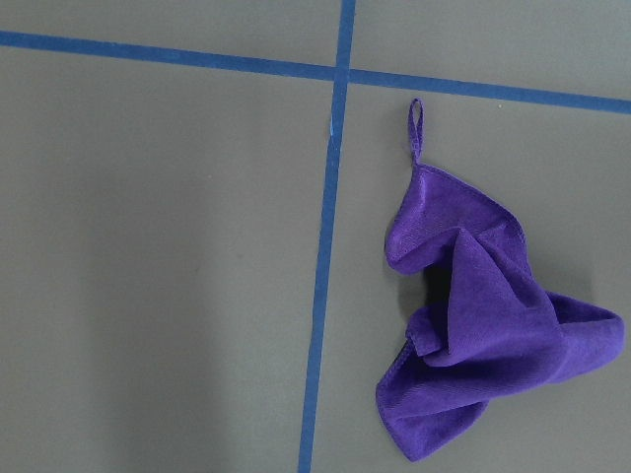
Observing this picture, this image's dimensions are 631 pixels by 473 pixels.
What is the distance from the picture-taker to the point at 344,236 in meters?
0.343

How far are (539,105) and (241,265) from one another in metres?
0.256

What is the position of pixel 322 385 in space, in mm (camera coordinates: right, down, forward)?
(5, 117, 353)

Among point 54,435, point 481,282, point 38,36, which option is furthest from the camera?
point 54,435

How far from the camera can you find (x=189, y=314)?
13.38 inches

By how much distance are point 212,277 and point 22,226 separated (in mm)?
139

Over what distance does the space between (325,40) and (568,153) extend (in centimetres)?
20.3

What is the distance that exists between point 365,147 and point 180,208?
0.467 ft

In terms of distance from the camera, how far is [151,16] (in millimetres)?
318

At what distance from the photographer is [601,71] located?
0.346 meters

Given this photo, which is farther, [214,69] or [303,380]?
[303,380]

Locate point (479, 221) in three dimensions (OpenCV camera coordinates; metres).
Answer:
(0.123, -0.010, 0.345)

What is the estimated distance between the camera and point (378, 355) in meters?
0.354

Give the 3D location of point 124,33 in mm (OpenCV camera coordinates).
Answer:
(-134, -140, 318)

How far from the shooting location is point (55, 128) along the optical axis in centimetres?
32.0

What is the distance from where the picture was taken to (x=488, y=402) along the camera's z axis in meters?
0.364

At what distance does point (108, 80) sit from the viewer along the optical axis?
320 millimetres

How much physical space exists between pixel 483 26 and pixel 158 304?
1.038 feet

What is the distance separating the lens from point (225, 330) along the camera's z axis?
343 millimetres

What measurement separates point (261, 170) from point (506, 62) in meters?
0.199

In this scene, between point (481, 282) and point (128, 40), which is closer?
point (481, 282)

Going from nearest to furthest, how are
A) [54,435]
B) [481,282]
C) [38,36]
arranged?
[481,282] → [38,36] → [54,435]
